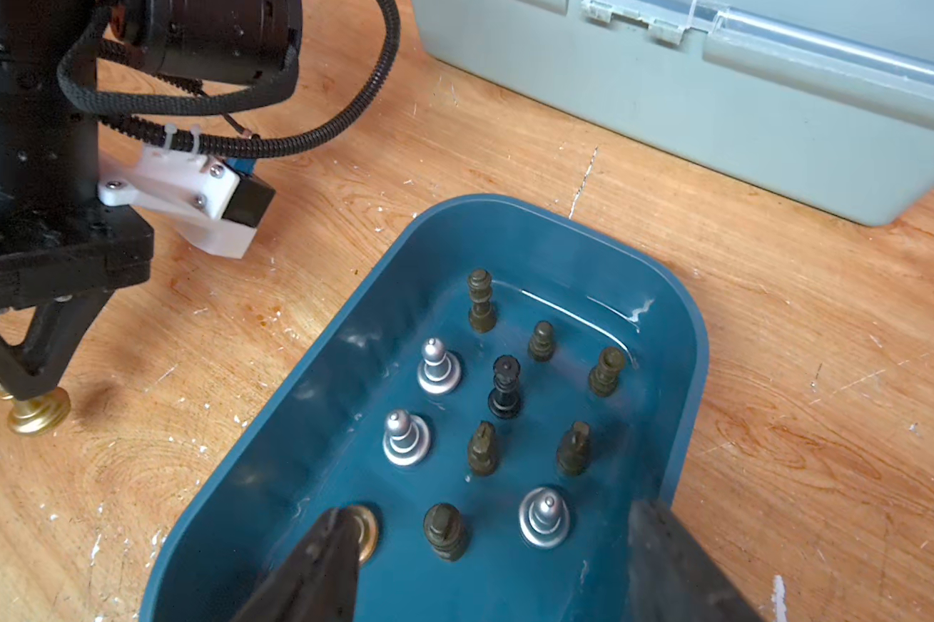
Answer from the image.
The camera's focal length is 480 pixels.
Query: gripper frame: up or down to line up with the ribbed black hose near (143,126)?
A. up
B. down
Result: A
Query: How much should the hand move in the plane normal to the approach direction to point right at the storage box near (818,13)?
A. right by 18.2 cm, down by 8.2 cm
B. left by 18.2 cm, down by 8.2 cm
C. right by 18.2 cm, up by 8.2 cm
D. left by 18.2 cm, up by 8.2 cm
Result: C
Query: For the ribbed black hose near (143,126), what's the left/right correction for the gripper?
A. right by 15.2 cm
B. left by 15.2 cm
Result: B
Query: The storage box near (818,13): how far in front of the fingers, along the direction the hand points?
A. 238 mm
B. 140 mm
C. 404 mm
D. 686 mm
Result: A
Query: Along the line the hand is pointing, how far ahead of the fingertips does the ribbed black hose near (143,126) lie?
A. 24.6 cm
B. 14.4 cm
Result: B
